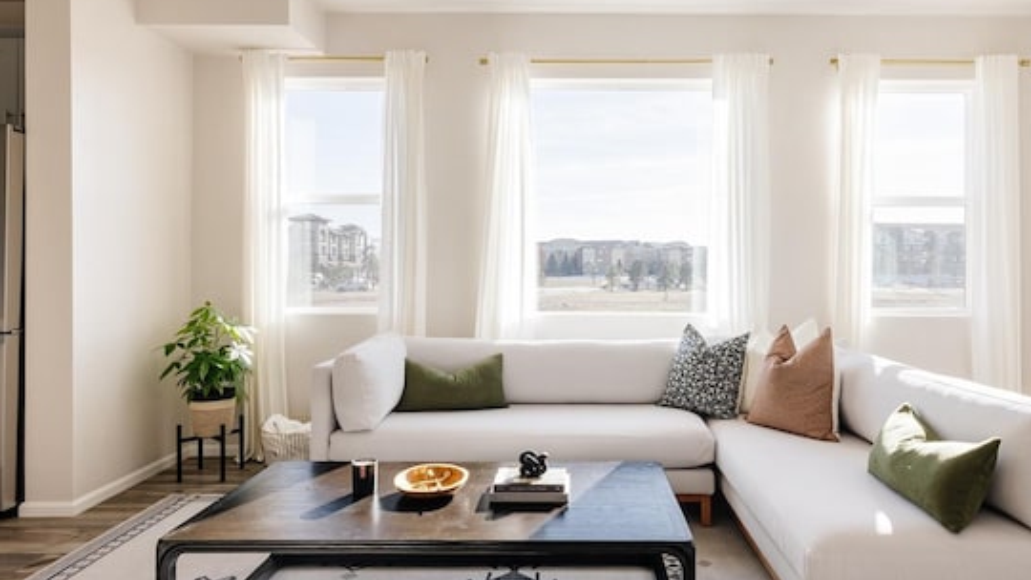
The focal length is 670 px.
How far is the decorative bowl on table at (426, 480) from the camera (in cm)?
223.8
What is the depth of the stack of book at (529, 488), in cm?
211.9
